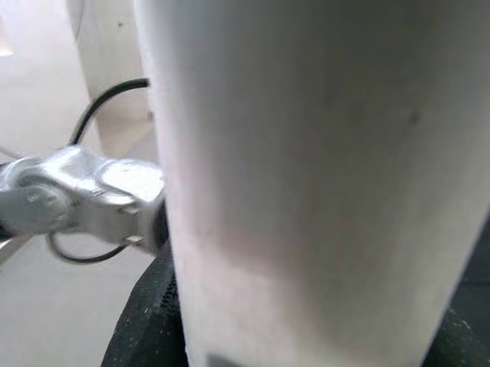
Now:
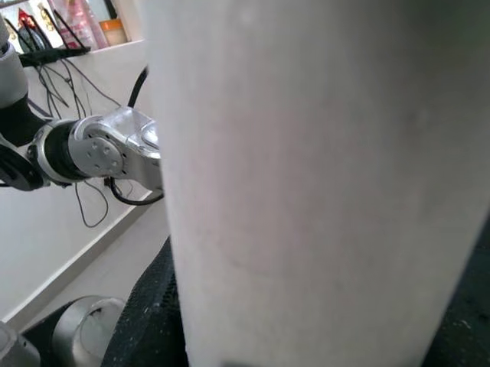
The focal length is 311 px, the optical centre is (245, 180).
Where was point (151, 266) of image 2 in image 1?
on the gripper
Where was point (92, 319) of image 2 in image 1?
out of view
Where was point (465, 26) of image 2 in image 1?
out of view
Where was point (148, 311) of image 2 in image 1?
on the gripper
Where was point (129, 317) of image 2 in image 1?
on the gripper
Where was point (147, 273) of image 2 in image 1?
on the gripper
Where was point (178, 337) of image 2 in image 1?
on the gripper
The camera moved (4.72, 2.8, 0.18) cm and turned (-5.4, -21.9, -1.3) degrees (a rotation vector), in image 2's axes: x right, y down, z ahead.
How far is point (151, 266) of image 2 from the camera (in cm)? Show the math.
Same point in image 1: it moves with the camera, so can't triangulate
Depth by eye ≈ 7.6 cm
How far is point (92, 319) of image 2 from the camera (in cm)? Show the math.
Same point in image 1: out of view, so can't triangulate
Depth by eye ≈ 31.0 cm
